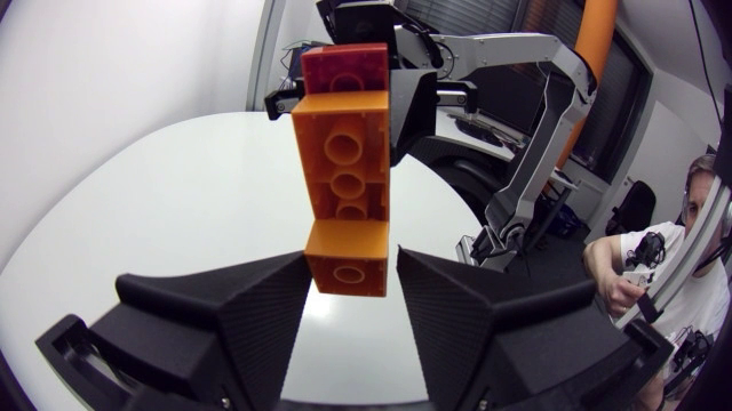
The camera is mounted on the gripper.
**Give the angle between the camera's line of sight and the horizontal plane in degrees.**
35

